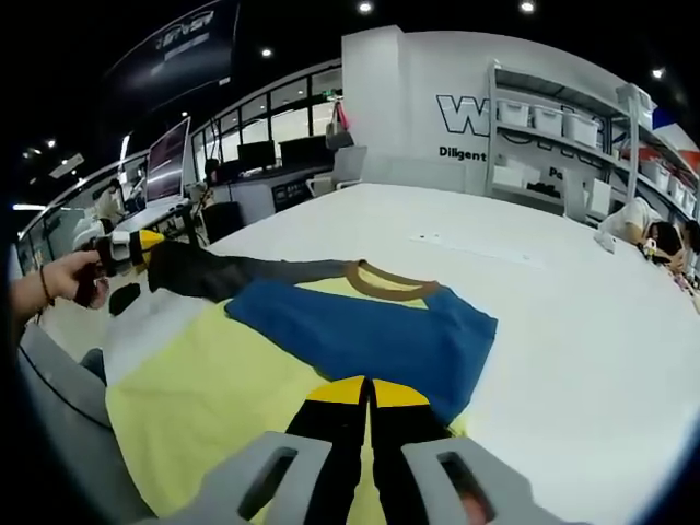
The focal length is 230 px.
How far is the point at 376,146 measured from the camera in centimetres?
229.5

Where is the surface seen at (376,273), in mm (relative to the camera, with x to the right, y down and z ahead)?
(21, 2, 344)

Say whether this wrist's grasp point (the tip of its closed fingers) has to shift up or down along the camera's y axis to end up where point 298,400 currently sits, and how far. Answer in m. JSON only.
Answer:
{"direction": "down", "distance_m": 0.054}

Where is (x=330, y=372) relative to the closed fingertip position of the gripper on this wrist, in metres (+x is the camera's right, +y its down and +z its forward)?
(-0.040, 0.035, 0.067)

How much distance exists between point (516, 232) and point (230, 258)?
2.190ft

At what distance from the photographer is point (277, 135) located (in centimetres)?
347.9

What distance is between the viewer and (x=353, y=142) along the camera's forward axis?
2.35 m

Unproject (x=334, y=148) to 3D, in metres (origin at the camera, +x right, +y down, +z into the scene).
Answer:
(-0.322, -1.398, 2.306)

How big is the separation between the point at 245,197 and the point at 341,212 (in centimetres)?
191.1

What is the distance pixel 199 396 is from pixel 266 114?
4752 mm

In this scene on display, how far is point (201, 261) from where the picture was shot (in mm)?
345

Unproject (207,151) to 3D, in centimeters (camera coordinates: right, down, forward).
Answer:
(-395.9, -309.4, 427.9)

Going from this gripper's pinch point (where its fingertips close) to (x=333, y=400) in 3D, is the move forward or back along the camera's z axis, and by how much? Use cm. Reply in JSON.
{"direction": "back", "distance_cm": 4.6}

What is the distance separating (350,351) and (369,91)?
2733 millimetres

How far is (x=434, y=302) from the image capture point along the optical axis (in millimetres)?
277

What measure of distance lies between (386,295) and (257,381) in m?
0.19

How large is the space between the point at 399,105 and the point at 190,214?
2297mm

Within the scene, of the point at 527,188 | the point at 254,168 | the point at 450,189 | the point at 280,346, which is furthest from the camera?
the point at 254,168

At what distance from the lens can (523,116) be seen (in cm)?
123.8

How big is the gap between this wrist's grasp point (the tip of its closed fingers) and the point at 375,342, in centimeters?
9.8

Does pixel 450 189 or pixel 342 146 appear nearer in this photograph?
pixel 450 189

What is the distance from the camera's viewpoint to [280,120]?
3.31m

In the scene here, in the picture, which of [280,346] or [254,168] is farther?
[254,168]

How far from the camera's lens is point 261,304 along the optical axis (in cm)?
27.7

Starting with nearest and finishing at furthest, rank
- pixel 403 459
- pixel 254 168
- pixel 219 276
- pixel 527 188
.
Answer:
pixel 403 459, pixel 219 276, pixel 527 188, pixel 254 168

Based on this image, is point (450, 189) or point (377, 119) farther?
point (377, 119)

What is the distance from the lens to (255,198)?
2.01 meters
